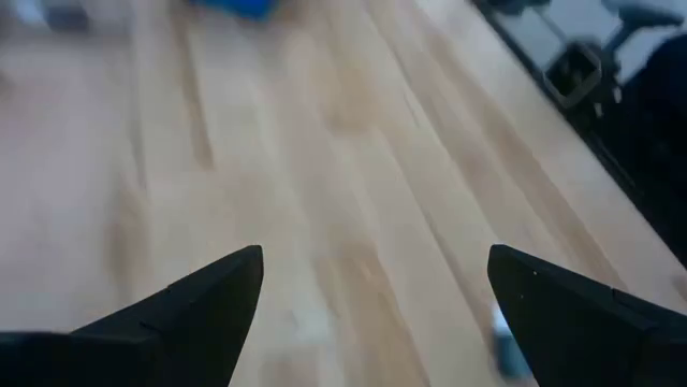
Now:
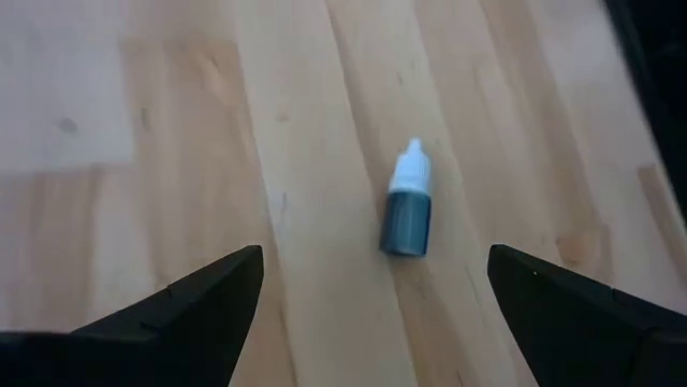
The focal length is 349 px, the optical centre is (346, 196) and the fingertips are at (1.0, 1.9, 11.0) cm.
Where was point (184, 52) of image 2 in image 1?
[346, 258]
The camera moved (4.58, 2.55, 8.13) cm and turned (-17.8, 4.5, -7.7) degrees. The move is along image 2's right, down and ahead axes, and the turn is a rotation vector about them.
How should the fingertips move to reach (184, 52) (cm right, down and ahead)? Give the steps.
Match in image 1: (346, 258)
Lens distortion: small
With the camera's turn undone = (346, 258) rotated by (17.8, -4.5, 7.7) degrees = (318, 147)
Disparity in x = 318 − 184 = 134 px
Pixels from centre = 318 − 346 = -28 px
Depth = (focal length × move right − pixels from centre × move ahead) / disparity = (349 × 4.58 − (-28) × 8.13) / 134 = (1598.42 − (-227.64)) / 134 = 1826.06 / 134 = 13.6 cm
Right of the camera = (x − centre x) × depth / focal length = (184 − 346) × 13.6 / 349 = -6.3 cm
Down from the camera = (y − centre y) × depth / focal length = (52 − 196) × 13.6 / 349 = -5.6 cm
Offset = (right, down, depth) − fingertips = (-6.3, -5.6, 13.6) − (1.0, 1.9, 11.0) = (-7.3, -7.5, 2.6) cm
Is that point where the fingertips would close? no
